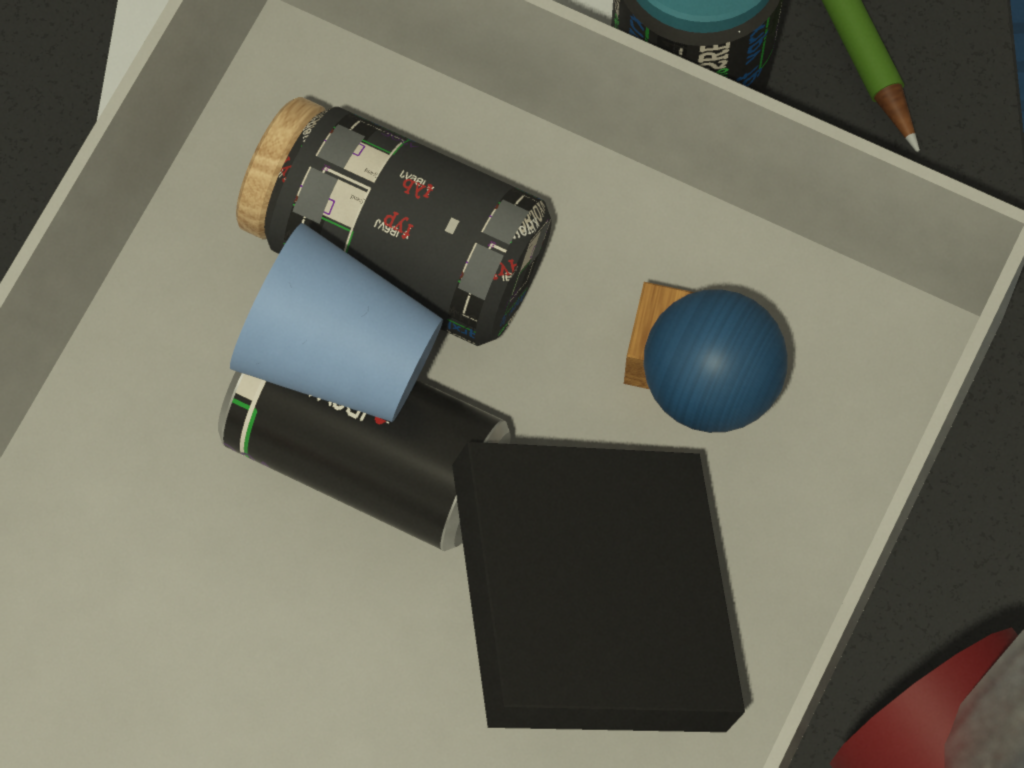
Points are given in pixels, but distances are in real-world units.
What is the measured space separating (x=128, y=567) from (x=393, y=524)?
12.9cm

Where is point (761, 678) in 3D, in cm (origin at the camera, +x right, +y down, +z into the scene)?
(11.5, 13.5, 153.5)

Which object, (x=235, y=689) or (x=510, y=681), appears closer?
(x=510, y=681)

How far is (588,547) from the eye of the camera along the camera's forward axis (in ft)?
4.831

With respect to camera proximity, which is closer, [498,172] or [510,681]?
[510,681]

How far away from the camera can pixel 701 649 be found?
1.465 meters

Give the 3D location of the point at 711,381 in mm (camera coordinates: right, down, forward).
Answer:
(89, -1, 1483)

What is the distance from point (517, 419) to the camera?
157.9cm

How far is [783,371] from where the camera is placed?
4.928ft

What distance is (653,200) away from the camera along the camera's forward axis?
161.9 centimetres

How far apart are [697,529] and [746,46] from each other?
0.229m

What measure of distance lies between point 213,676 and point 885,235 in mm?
375

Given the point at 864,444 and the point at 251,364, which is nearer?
the point at 251,364

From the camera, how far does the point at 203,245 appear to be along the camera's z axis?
160.9 cm

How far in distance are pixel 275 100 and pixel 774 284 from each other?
0.261 metres

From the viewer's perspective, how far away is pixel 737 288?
160.3cm

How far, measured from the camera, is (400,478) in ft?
4.937
